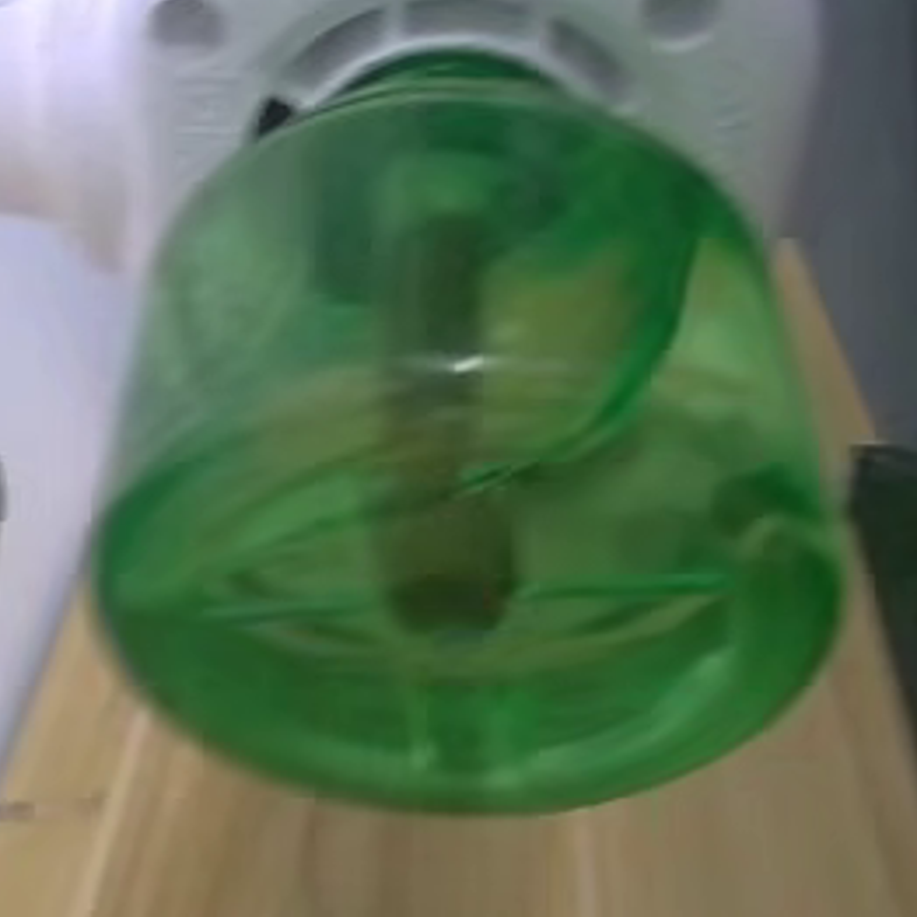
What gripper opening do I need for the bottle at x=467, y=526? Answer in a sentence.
To fit around the bottle at x=467, y=526, the fingers should spread 4.9 cm.
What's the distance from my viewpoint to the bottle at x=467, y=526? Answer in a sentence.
The z-distance from the camera to the bottle at x=467, y=526 is 9.0 cm.
